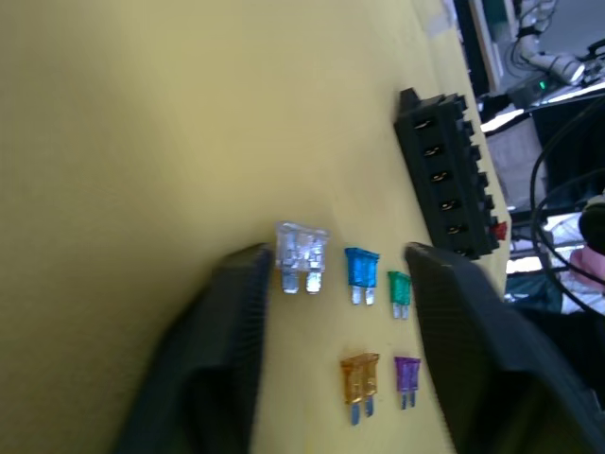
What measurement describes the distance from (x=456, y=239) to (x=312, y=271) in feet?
0.453

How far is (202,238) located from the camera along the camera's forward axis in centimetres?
7.9

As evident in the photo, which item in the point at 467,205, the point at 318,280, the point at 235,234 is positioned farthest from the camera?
the point at 467,205

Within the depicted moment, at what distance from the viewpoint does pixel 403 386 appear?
0.456 feet

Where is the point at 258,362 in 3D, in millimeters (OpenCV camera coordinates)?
(-9, 26, 70)

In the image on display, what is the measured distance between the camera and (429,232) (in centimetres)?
21.5

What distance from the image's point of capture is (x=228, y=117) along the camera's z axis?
0.301 feet

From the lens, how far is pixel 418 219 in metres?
0.202

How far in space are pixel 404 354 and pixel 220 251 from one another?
0.101 m

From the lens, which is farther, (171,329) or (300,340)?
(300,340)

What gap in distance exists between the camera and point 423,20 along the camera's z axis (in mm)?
304

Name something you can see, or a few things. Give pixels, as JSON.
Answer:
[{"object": "clear fuse", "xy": [300, 256]}]

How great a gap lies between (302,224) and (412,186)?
11.5cm

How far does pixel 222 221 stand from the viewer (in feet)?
0.276

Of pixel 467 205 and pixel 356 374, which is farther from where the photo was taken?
pixel 467 205

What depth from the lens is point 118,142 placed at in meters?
0.067

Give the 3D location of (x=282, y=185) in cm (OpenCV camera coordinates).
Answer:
(-0.6, -1.1, 10.5)

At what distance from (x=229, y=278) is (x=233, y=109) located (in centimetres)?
4.6
